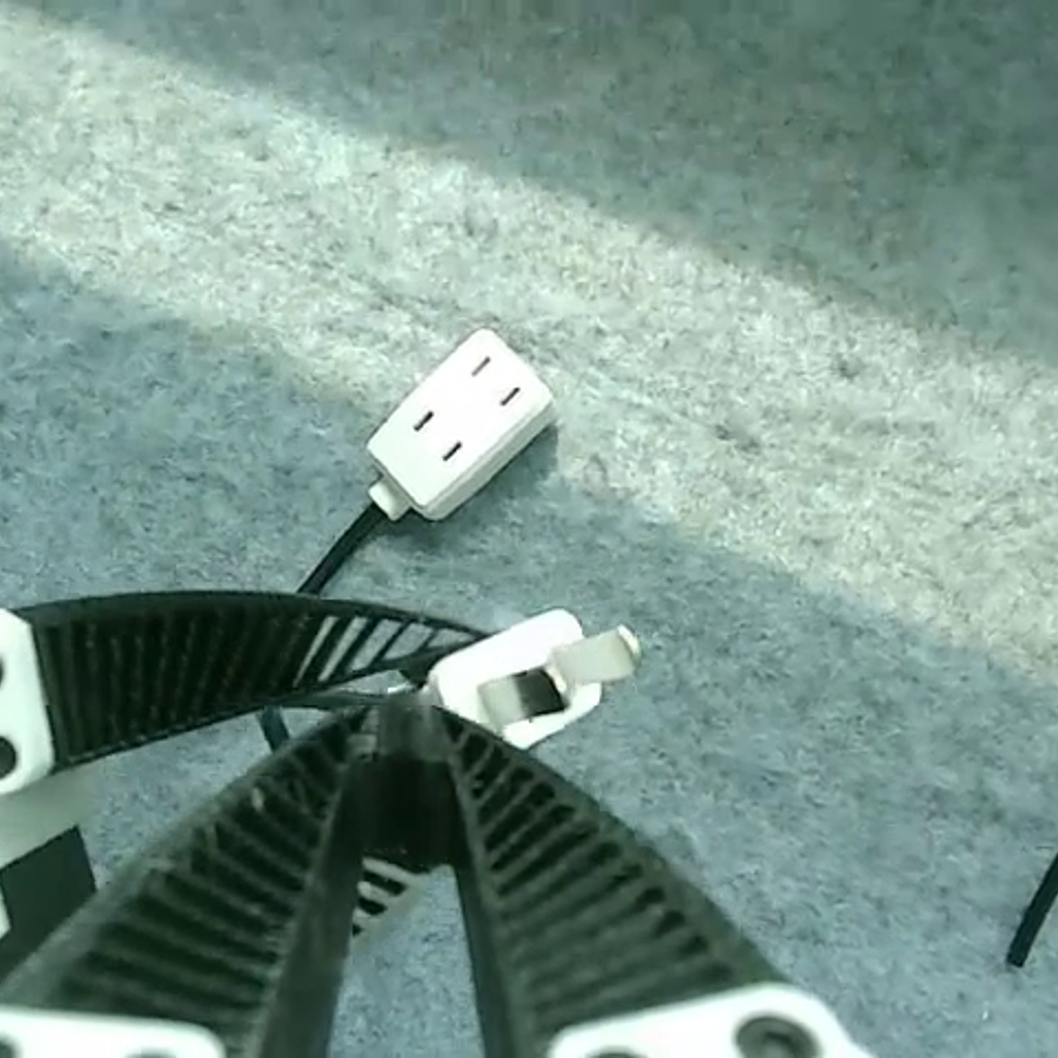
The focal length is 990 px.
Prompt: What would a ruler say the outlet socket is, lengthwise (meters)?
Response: 0.057 m

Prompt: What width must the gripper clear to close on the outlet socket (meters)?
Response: 0.032 m

